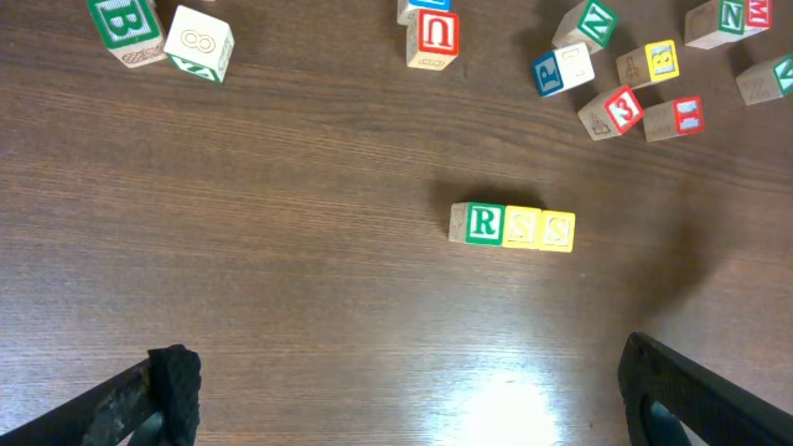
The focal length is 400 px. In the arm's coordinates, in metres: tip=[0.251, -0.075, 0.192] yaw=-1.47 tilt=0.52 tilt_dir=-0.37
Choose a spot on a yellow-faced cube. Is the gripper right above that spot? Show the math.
Yellow-faced cube: pixel (522, 222)
Spot straight below the gripper: (324, 269)
Error right in the picture ≈ 0.142 m
Error up in the picture ≈ 0.036 m
Picture right, in the arm's axes = (cos(yaw), sin(yaw)) = (cos(-1.47), sin(-1.47)) = (0.101, -0.995)
Picture up, in the arm's axes = (-sin(yaw), cos(yaw)) = (0.995, 0.101)
Move = error right × picture right + error up × picture up = 0.142 × (0.101, -0.995) + 0.036 × (0.995, 0.101) = (0.050, -0.138) m
Goal = tip + move = (0.251, -0.075) + (0.050, -0.138) = (0.301, -0.213) m
Distance to move = √(0.050² + (-0.138)²) = 0.147 m
Lined up (within 0.02 m)? 0.147 ≥ 0.02, so no
